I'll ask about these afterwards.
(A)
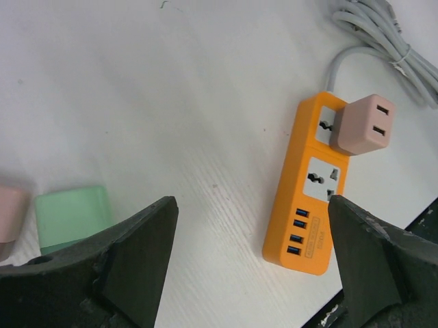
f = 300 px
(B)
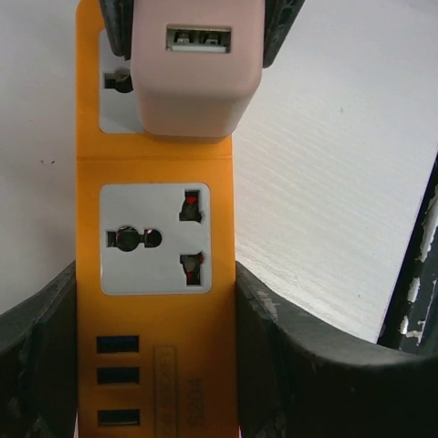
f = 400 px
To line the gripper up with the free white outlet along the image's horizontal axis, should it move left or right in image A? right
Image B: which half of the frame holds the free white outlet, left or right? left
